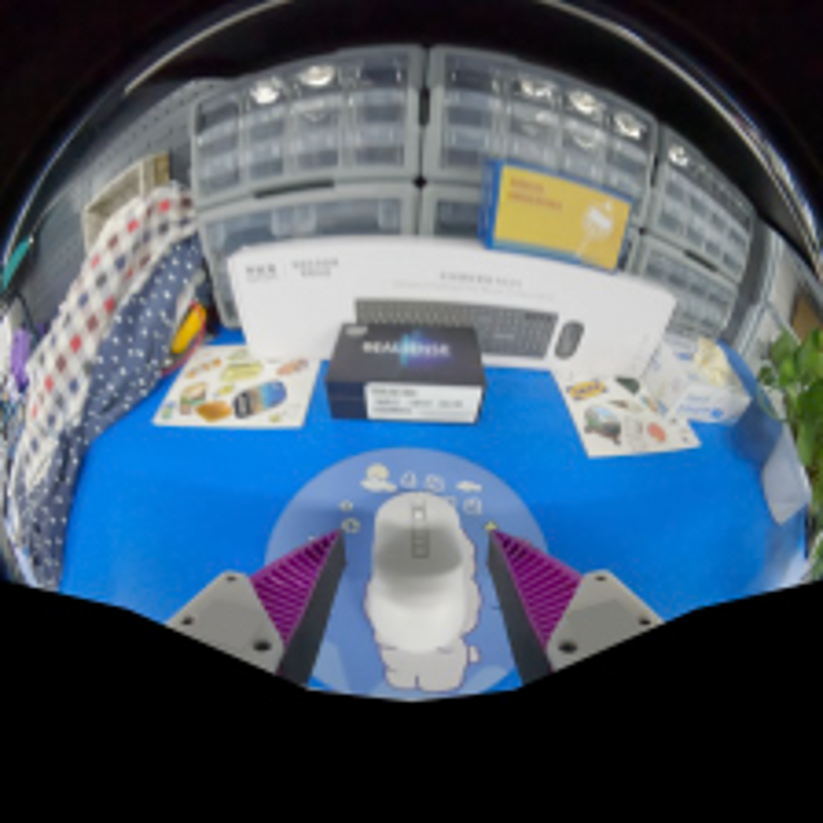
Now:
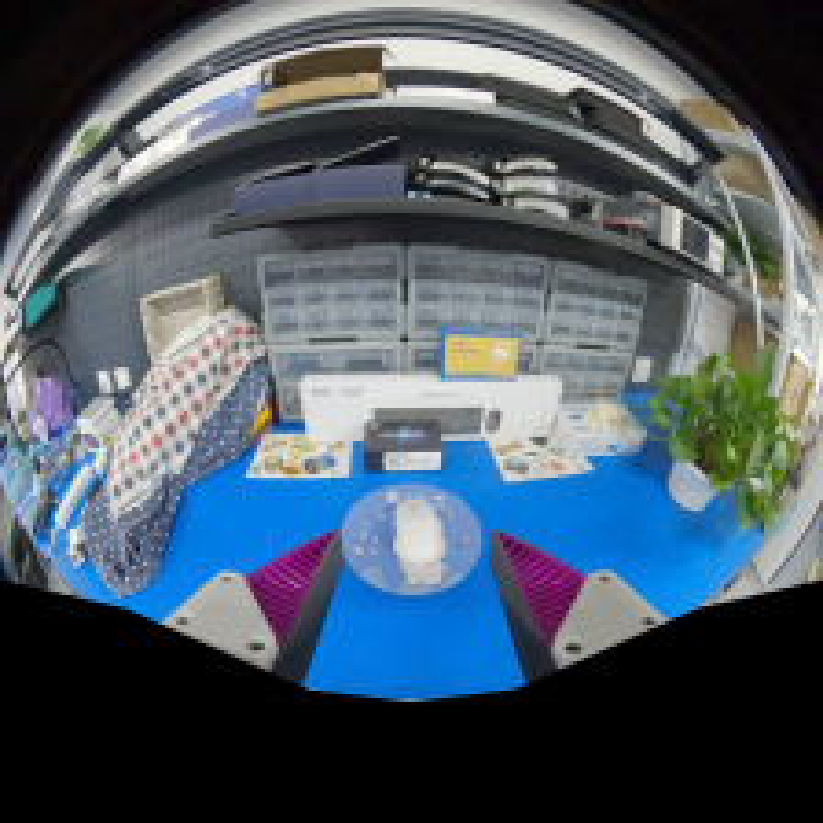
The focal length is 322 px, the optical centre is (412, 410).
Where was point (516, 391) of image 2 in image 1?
[613, 293]
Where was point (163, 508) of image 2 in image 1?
[62, 479]
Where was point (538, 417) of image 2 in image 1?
[634, 344]
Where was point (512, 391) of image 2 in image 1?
[607, 292]
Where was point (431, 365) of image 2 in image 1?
[468, 231]
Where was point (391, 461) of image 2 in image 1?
[379, 400]
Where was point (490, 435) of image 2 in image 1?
[560, 363]
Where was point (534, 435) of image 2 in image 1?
[623, 374]
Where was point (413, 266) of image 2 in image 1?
[439, 70]
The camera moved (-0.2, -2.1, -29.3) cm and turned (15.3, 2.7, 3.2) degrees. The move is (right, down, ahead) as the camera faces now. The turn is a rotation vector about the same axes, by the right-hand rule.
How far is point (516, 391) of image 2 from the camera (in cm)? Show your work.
Match in image 1: (613, 293)
Lens distortion: too large to triangulate
Estimated depth ~ 61.9 cm
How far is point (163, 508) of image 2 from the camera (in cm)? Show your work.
Match in image 1: (62, 479)
Lens distortion: too large to triangulate
Estimated depth ~ 43.0 cm
